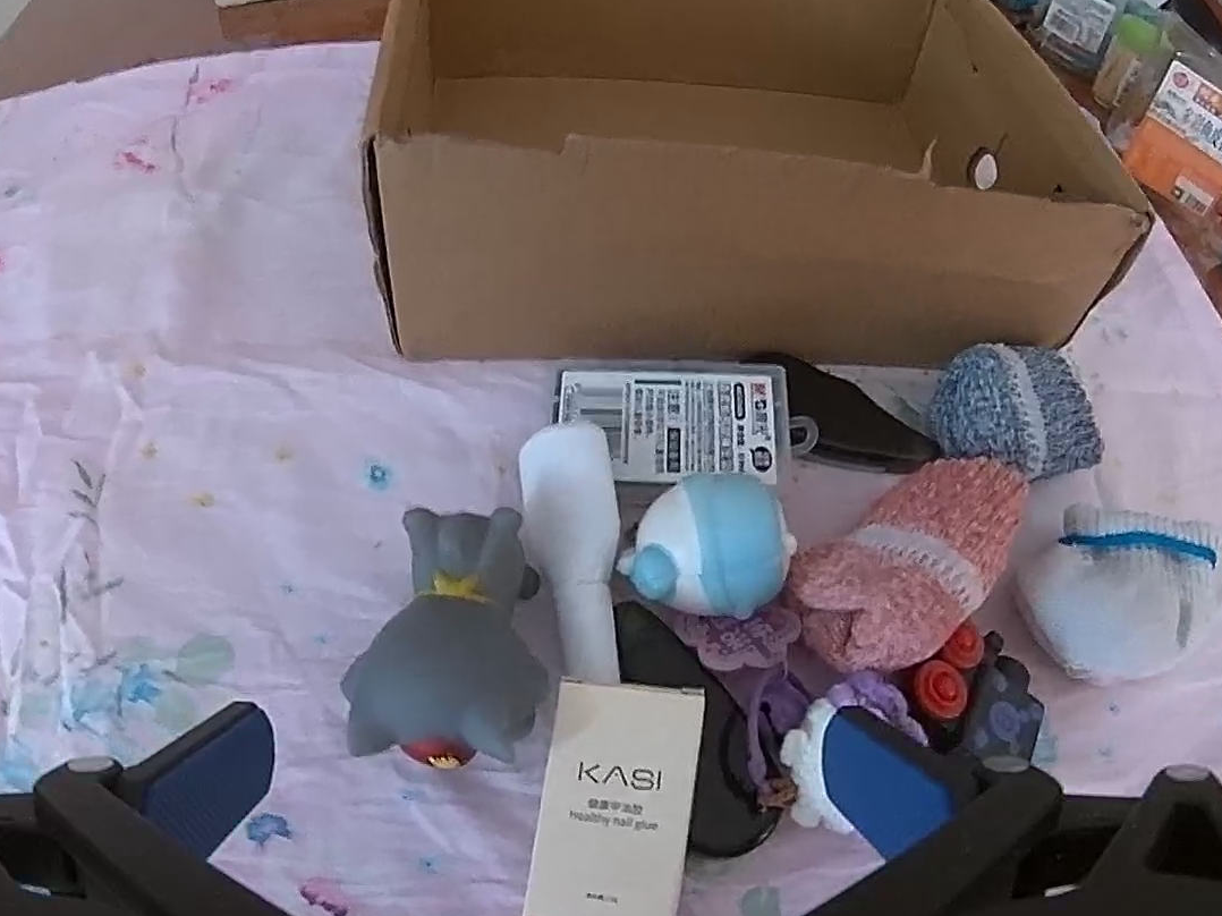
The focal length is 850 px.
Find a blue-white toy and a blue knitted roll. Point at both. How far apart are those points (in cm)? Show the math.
Blue-white toy: at (713, 550), depth ≈ 24.4 cm
Blue knitted roll: at (1002, 401), depth ≈ 27.9 cm
Difference across the image ≈ 13.1 cm
Depth difference = 27.9 − 24.4 = 3.5 cm
Total distance = √(difference across the image² + depth difference²) = √(13.1² + 3.5²) = 13.6 cm
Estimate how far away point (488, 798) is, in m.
0.24
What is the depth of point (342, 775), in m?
0.24
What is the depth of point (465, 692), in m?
0.22
